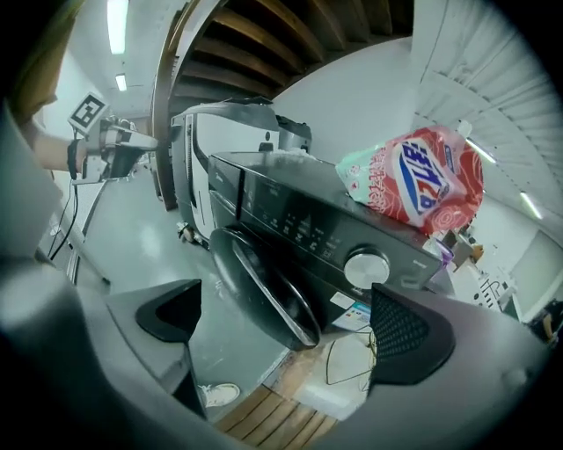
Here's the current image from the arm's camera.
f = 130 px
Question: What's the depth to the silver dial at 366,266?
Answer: ~6.1 inches

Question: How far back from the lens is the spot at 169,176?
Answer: ~47.5 inches

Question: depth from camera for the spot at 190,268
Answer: ~34.6 inches

